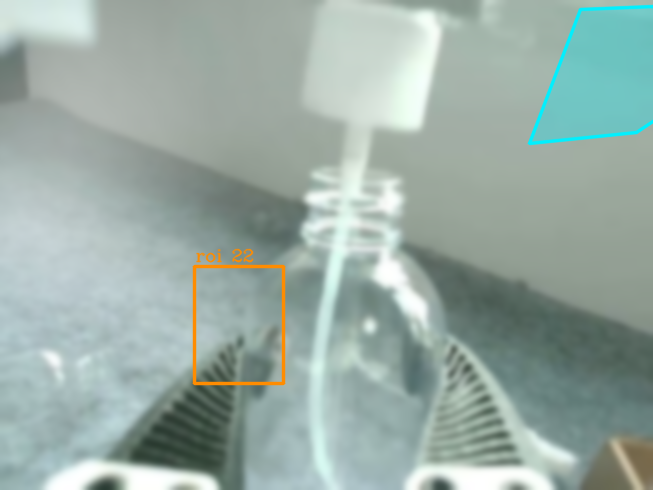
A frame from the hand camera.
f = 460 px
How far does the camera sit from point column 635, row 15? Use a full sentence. Relative to the camera, point column 635, row 15 sits at a depth of 332 mm.
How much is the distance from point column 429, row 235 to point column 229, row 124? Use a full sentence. Measured in 3D, the distance from point column 429, row 235 to point column 229, row 124 is 265 mm.
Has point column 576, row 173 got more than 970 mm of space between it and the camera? no
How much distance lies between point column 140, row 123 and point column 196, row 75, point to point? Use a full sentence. The direct distance between point column 140, row 123 and point column 196, row 75 works out to 118 mm.
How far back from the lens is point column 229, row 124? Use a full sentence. The camera sees point column 229, row 124 at a depth of 539 mm.
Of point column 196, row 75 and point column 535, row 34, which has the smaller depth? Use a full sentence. For point column 196, row 75 versus point column 535, row 34, closer to the camera is point column 535, row 34.
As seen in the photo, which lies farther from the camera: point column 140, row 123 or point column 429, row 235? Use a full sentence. Of point column 140, row 123 and point column 429, row 235, the camera is farther from point column 140, row 123.
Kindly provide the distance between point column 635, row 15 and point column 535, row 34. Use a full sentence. As the crow flies, point column 635, row 15 to point column 535, row 34 is 71 mm.
